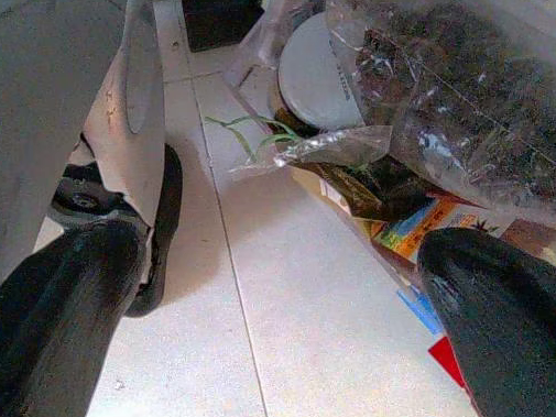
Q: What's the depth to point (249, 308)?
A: 21.6 inches
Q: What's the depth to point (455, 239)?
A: 3.7 inches
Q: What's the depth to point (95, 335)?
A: 3.1 inches
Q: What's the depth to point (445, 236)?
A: 3.8 inches
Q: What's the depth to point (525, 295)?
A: 2.9 inches
